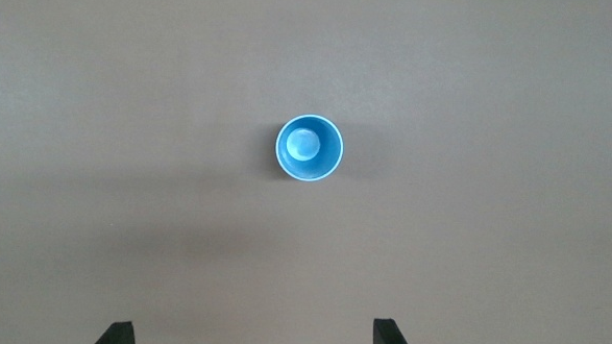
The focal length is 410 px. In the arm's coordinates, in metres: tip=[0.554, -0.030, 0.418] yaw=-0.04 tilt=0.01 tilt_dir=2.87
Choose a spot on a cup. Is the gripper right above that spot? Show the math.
Cup: pixel (310, 148)
Where the gripper would land: (273, 187)
Offset right in the picture ≈ 0.053 m
Offset up in the picture ≈ 0.056 m
Picture right, in the arm's axes = (cos(yaw), sin(yaw)) = (cos(-0.04), sin(-0.04)) = (0.999, -0.040)
Picture up, in the arm's axes = (-sin(yaw), cos(yaw)) = (0.040, 0.999)
Move = offset right × picture right + offset up × picture up = 0.053 × (0.999, -0.040) + 0.056 × (0.040, 0.999) = (0.055, 0.054) m
New position = tip + move = (0.554, -0.030) + (0.055, 0.054) = (0.609, 0.024) m
Length of the move = √(0.055² + 0.054²) = 0.077 m
Lined up (within 0.02 m)? 0.077 ≥ 0.02, so no
